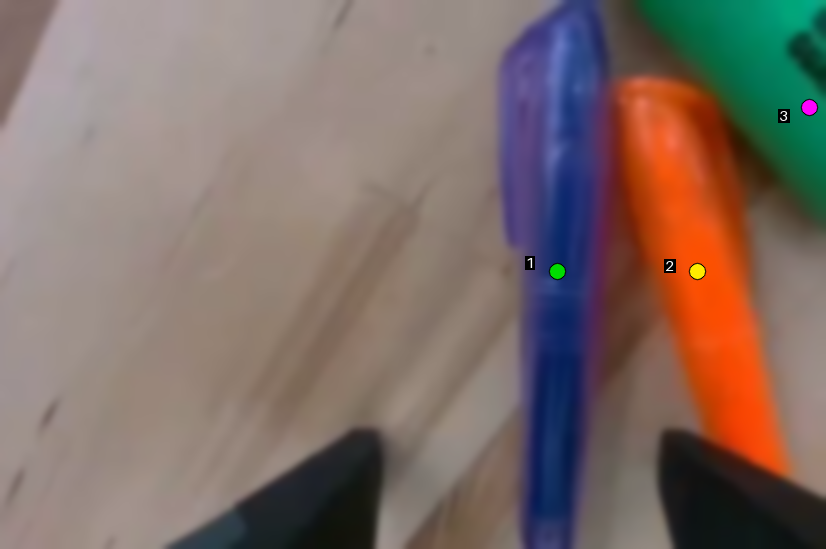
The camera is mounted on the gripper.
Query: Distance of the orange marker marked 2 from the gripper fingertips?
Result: 4.3 centimetres
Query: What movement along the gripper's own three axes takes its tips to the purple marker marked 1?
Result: Right: 0.1 centimetres; up: 3.6 centimetres; back: 1.1 centimetres
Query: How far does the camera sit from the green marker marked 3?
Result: 7.8 centimetres
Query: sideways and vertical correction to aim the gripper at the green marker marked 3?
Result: Right: 3.2 centimetres; up: 5.8 centimetres
